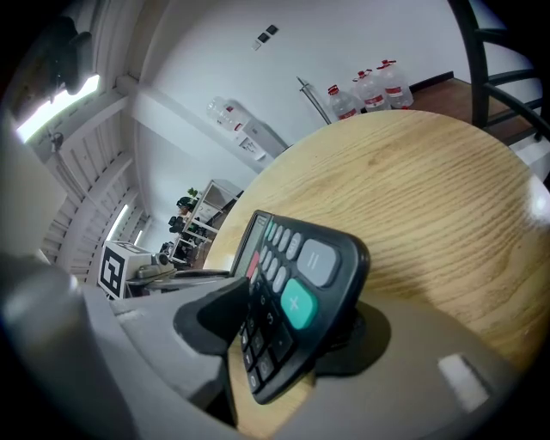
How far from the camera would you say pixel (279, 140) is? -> The depth is 62.8 inches.
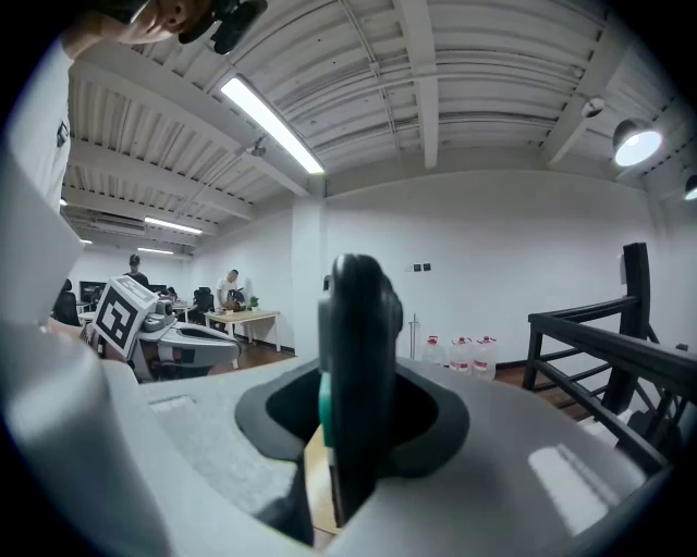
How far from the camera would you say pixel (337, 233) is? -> The depth is 91.9 inches.
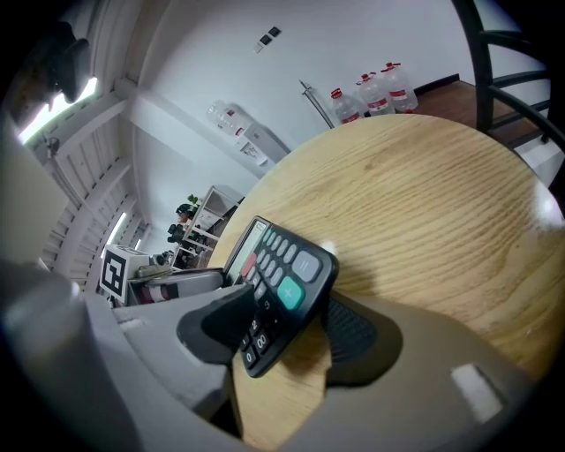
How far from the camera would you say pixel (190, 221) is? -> The depth is 82.9 inches.
